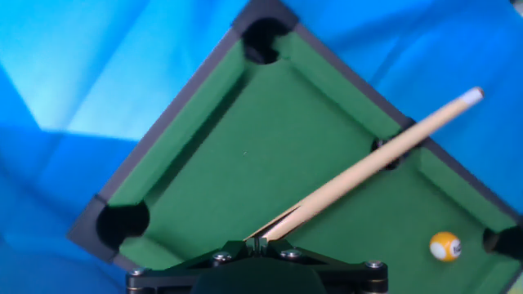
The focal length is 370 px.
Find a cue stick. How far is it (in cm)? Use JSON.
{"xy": [371, 164], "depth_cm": 29.2}
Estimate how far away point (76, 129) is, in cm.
33.1
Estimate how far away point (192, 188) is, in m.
0.302
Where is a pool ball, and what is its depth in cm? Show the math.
Pixel: (445, 244)
Opposite edges: (445, 232), (445, 260)
Size in the image = 260 - 232 = 28 px
Physical size ≈ 2.4 cm
Distance = focal length · physical size / size in the image = 370 · 2.4 / 28 = 31.7 cm
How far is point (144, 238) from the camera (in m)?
0.293
